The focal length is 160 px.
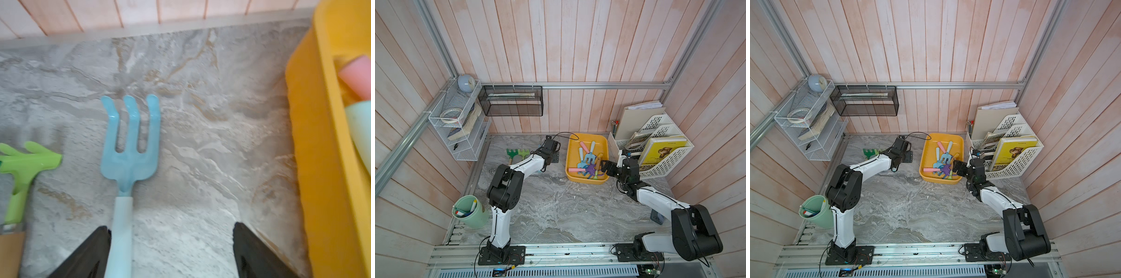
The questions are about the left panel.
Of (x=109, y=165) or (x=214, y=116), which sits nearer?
(x=109, y=165)

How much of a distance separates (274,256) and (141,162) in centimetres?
13.3

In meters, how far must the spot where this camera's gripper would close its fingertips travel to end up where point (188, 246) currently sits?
0.076

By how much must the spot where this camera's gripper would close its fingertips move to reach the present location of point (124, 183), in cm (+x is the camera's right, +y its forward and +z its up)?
(-5.5, 6.2, 0.9)

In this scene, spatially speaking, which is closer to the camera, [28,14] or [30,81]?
[30,81]

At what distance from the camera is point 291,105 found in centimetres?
18.5

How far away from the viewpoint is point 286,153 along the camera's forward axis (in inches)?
7.33

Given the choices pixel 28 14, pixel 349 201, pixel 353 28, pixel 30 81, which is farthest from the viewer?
pixel 28 14

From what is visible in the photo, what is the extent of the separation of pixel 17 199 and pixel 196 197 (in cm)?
18.7

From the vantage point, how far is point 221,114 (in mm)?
198

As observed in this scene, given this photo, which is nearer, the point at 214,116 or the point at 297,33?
the point at 214,116

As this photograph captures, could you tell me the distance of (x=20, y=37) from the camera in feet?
0.814

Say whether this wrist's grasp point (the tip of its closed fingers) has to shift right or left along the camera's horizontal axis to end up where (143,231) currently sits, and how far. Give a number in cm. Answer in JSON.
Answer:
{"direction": "left", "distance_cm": 3.4}

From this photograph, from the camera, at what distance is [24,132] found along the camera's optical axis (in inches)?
7.03

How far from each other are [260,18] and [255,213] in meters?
0.274

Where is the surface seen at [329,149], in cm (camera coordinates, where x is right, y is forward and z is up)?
(10.4, 12.4, -0.7)

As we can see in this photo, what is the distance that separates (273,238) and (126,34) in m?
0.308

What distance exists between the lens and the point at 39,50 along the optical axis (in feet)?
0.713

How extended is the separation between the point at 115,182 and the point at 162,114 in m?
0.092

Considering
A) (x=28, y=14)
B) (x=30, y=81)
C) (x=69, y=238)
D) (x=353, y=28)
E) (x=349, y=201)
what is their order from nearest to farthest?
1. (x=349, y=201)
2. (x=69, y=238)
3. (x=353, y=28)
4. (x=30, y=81)
5. (x=28, y=14)

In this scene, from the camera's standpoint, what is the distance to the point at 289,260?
0.505 feet

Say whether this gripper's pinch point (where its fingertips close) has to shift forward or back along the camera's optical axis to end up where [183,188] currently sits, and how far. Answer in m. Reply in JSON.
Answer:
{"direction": "forward", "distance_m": 0.075}

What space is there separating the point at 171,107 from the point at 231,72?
0.306 feet

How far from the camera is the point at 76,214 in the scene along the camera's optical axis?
0.154 m

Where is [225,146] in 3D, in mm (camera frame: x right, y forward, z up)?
(45, 185, -9)

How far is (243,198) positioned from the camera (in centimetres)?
16.9

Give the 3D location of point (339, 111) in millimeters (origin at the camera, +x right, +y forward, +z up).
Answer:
(106, 120, 17)
